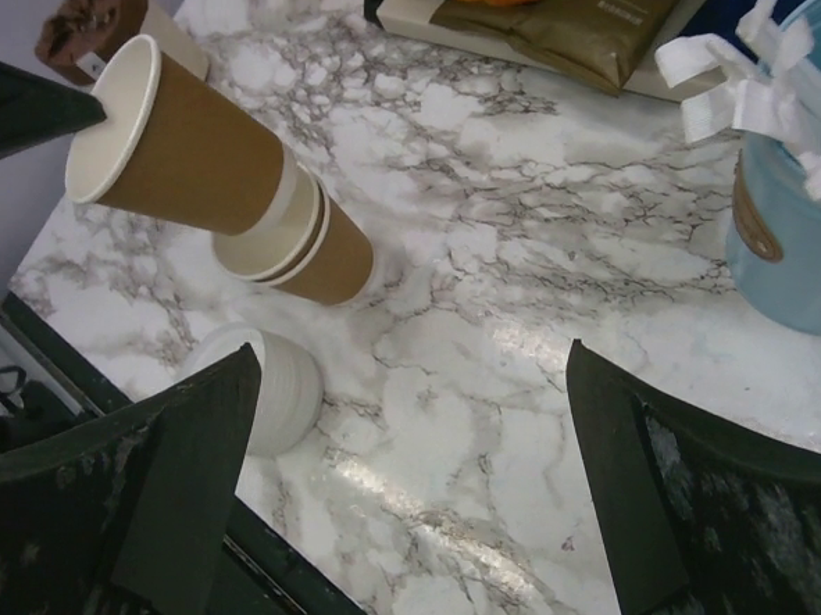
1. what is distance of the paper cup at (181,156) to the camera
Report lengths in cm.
Approximately 25.3 cm.
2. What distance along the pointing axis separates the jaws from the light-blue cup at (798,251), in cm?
Approximately 7.9 cm.
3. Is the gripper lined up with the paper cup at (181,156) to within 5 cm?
No.
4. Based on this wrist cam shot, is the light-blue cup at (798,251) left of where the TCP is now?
No.
